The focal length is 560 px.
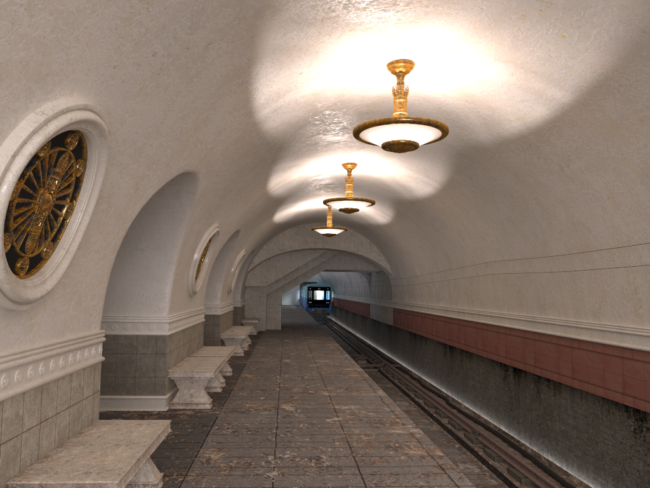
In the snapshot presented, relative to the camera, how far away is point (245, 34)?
4255 mm

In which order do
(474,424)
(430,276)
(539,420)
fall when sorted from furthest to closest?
(430,276), (474,424), (539,420)

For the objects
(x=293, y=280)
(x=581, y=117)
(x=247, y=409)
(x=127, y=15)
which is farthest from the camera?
(x=293, y=280)

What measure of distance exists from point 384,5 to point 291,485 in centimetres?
404

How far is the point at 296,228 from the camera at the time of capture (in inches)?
797

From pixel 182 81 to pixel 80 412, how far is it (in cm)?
261

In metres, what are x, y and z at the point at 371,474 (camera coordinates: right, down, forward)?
(0.41, 2.01, 4.91)

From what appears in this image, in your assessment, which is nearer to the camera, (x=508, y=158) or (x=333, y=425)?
(x=333, y=425)

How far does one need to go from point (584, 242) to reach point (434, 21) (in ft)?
12.5

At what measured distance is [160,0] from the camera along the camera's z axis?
10.3 feet

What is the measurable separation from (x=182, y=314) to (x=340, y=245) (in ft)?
40.1

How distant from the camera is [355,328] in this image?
108ft

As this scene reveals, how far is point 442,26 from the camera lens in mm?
5132

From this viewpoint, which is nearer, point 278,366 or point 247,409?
point 247,409

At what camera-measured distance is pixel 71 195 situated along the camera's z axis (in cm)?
350

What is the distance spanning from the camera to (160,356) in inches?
291

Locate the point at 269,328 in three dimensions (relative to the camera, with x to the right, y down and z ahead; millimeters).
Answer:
(-2204, 3337, 22333)

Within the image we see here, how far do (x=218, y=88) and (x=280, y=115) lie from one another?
1.99 metres

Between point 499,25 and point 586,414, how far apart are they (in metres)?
5.46

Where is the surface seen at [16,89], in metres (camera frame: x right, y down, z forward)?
(-1.40, -0.70, 2.55)

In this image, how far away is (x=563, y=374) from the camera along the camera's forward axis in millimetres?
8158

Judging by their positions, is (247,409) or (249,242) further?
(249,242)

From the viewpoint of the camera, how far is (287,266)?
21.0 meters
